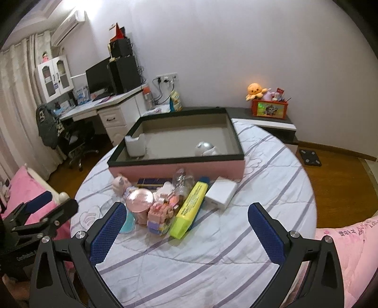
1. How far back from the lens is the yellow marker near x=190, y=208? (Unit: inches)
8.3 inches
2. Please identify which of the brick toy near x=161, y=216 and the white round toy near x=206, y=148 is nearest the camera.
the brick toy
